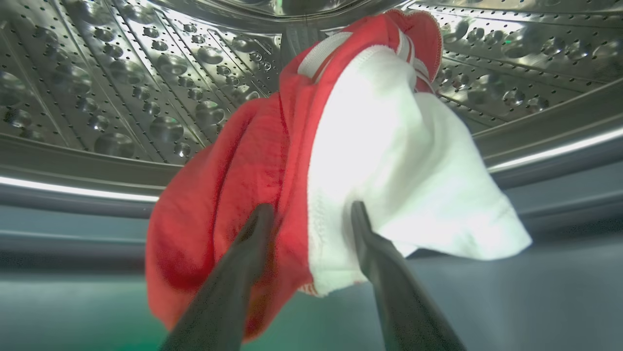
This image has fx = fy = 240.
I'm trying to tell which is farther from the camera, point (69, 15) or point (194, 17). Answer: point (194, 17)
